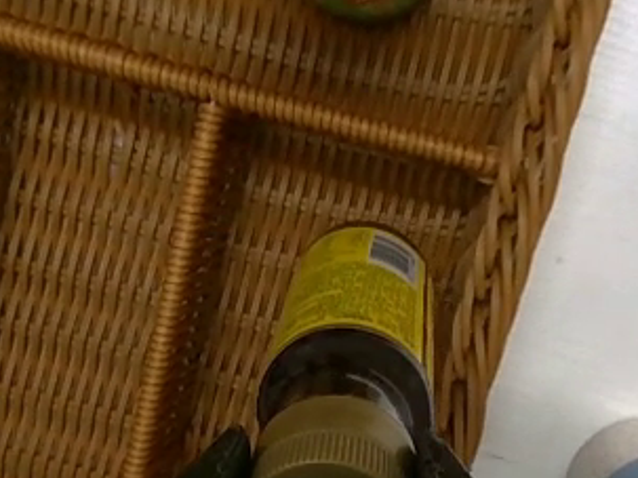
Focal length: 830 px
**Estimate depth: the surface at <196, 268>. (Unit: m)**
about 0.275 m

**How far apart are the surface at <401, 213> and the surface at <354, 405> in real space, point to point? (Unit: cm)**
about 17.3 cm

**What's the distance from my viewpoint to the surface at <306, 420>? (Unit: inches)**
about 5.3 in

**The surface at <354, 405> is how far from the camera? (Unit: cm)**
about 14.0 cm

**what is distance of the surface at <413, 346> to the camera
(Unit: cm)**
about 17.3 cm

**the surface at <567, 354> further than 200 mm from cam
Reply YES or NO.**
YES

